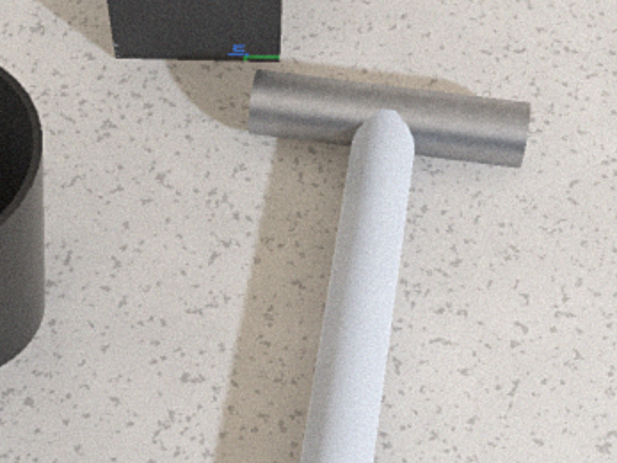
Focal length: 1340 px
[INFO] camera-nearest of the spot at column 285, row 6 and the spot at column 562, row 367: The spot at column 562, row 367.
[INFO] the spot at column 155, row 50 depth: 574 mm.
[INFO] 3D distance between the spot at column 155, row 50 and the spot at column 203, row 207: 80 mm.
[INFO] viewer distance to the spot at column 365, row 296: 490 mm.
